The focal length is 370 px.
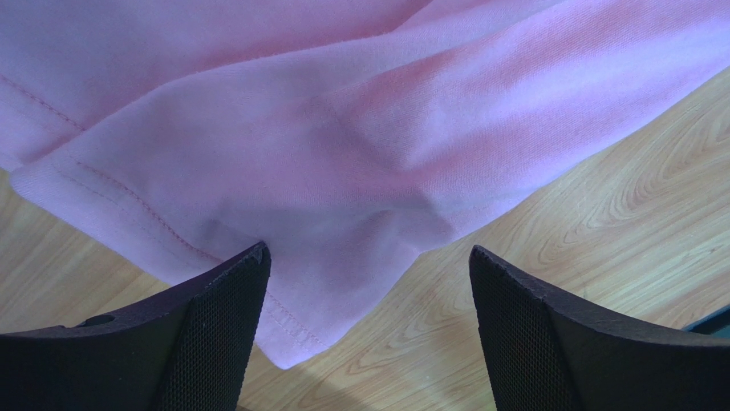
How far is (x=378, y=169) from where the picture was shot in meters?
0.136

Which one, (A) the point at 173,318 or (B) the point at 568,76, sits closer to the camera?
(A) the point at 173,318

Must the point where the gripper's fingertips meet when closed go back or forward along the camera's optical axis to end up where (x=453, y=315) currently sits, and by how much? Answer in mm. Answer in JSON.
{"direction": "forward", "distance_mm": 62}

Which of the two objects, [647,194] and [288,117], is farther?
[647,194]

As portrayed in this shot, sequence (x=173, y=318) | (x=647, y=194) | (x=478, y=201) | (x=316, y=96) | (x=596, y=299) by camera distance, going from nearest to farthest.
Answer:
(x=173, y=318) → (x=316, y=96) → (x=478, y=201) → (x=647, y=194) → (x=596, y=299)

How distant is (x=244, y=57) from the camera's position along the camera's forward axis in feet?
0.377

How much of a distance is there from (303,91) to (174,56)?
39 mm

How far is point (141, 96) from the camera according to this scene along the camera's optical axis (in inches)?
4.54

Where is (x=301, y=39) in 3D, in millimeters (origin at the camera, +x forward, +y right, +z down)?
(115, -21, -53)

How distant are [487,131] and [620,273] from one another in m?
0.153

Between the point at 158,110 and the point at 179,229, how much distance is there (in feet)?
0.149

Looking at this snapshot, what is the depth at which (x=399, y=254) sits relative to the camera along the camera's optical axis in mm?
163

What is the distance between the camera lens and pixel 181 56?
0.366 ft

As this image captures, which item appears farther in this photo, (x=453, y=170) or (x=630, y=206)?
(x=630, y=206)

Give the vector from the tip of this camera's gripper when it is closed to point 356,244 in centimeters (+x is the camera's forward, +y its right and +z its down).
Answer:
(0.6, -0.5, -0.4)

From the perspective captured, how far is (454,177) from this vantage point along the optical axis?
0.138 metres

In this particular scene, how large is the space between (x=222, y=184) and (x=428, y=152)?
0.074m

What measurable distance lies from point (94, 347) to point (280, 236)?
9.2 centimetres

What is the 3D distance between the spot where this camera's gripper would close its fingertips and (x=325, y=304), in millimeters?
37

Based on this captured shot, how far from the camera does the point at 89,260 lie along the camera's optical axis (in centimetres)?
14.5

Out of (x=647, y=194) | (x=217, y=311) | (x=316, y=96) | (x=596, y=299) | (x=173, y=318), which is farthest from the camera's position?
(x=596, y=299)

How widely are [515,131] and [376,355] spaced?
0.151 m

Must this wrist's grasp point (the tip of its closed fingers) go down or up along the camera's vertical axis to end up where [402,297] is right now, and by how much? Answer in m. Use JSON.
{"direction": "down", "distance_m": 0.027}

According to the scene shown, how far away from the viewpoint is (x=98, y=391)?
5.8 centimetres

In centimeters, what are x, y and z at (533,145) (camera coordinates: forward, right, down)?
(13.8, 6.1, -2.4)

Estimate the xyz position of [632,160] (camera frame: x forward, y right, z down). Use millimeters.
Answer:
(171, 122, -23)

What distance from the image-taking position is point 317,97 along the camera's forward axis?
122 mm
